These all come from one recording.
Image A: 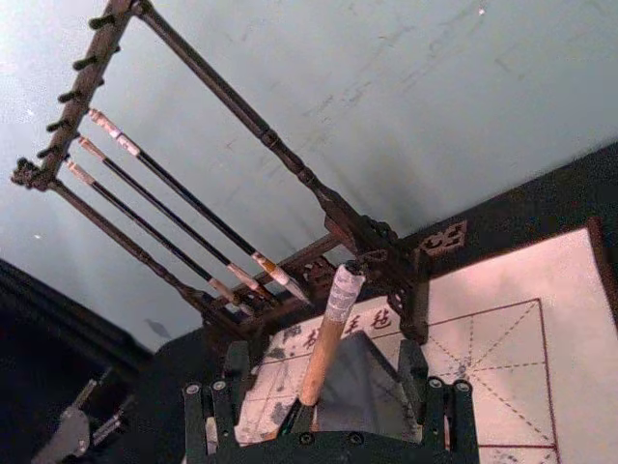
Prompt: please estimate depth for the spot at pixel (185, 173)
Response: About 50.5 centimetres

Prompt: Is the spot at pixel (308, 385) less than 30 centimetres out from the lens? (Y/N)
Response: Y

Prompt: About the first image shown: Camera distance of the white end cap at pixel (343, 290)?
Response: About 19.3 centimetres

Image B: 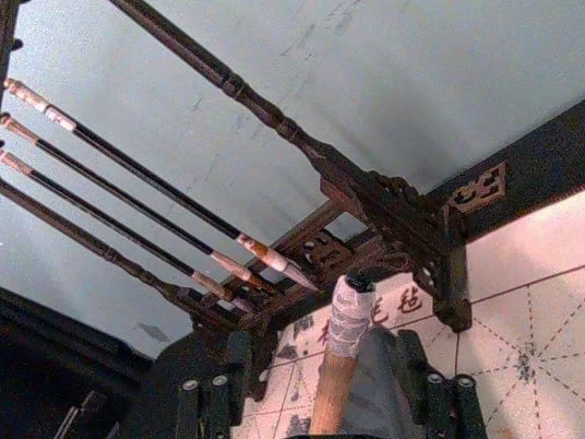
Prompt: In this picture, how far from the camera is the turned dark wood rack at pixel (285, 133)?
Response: About 25.8 centimetres

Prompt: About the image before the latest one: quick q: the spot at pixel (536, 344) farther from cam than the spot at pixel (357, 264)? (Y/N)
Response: Y

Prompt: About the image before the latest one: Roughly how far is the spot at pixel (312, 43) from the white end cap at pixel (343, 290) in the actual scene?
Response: About 24.8 centimetres

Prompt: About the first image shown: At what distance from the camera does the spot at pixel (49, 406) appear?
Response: About 84.6 centimetres

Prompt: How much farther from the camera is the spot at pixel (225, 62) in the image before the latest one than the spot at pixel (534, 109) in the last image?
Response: 5.7 centimetres

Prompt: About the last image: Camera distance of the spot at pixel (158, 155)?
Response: About 47.8 centimetres

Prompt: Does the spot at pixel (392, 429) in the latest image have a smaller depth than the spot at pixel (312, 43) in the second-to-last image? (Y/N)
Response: Y

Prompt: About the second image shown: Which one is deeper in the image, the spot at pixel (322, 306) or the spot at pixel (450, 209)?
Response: The spot at pixel (322, 306)

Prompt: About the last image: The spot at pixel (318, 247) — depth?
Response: About 33.0 centimetres

